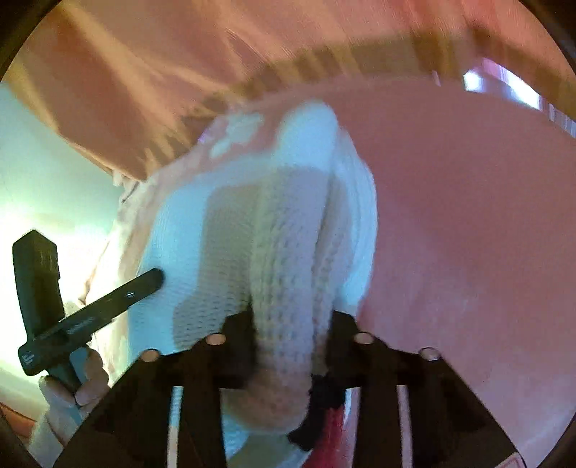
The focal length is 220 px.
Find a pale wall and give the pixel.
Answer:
(43, 172)

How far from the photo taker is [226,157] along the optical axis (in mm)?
285

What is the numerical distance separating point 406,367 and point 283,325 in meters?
0.051

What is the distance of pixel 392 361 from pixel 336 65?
1.120 ft

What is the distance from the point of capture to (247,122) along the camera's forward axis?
0.311 metres

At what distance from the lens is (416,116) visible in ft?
0.554

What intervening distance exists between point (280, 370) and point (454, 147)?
0.205 m

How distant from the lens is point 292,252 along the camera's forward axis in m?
0.091

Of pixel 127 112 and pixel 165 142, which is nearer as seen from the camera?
pixel 127 112

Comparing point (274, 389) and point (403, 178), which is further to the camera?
point (403, 178)

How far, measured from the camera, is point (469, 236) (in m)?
0.106

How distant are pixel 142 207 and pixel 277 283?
1.364 feet

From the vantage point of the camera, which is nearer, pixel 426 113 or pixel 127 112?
pixel 426 113

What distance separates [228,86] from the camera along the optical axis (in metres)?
0.289

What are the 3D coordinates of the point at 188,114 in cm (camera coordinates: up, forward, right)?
(24.2, 33.6, -18.7)

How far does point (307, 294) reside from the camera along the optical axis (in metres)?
0.088

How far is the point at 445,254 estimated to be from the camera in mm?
111

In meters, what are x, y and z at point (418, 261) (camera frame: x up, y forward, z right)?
(-0.011, 0.118, 0.079)
